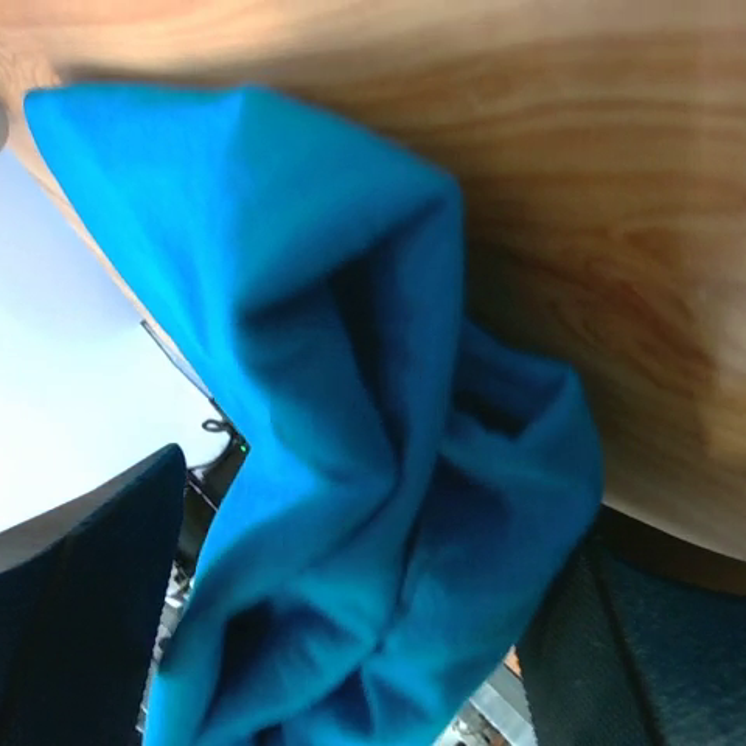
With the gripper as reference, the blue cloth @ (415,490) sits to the right.
